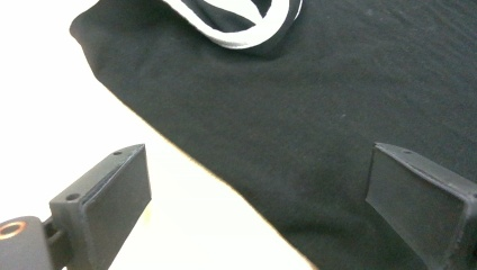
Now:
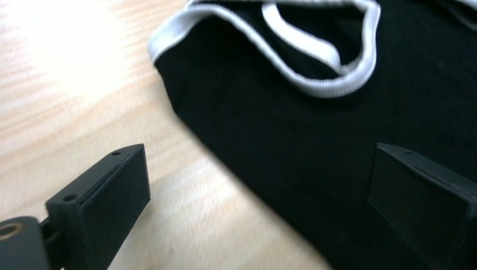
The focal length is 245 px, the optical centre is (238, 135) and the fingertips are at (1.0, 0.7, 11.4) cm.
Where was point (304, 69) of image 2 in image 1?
[221, 24]
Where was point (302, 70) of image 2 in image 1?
[219, 25]
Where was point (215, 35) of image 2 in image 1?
[132, 1]
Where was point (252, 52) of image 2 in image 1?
[169, 13]
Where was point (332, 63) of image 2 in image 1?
[250, 15]
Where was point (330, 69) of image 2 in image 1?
[247, 20]
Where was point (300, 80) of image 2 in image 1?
[217, 34]
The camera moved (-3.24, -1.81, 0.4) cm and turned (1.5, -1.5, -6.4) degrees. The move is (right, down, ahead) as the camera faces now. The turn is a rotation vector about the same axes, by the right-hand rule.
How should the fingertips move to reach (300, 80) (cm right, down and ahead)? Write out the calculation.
In image 1: (217, 34)
Lens distortion: small
Without the rotation = (217, 34) rotated by (-1.5, 1.5, 6.4) degrees = (235, 40)
Parallax in x = 235 - 300 = -65 px
Pixels from centre = 235 - 238 = -3 px
Depth = (focal length × move right - pixels from centre × move ahead) / parallax = (245 × (-3.24) - (-3) × 0.4) / (-65) = (-793.8 - (-1.2)) / (-65) = -792.6 / (-65) = 12.2 cm
Right of the camera = (x - centre x) × depth / focal length = (300 - 238) × 12.2 / 245 = 3.1 cm
Down from the camera = (y - centre y) × depth / focal length = (80 - 135) × 12.2 / 245 = -2.7 cm
Offset = (right, down, depth) - fingertips = (3.1, -2.7, 12.2) - (1.0, 0.7, 11.4) = (2.1, -3.4, 0.8) cm
Would closing now pinch that exact spot? no
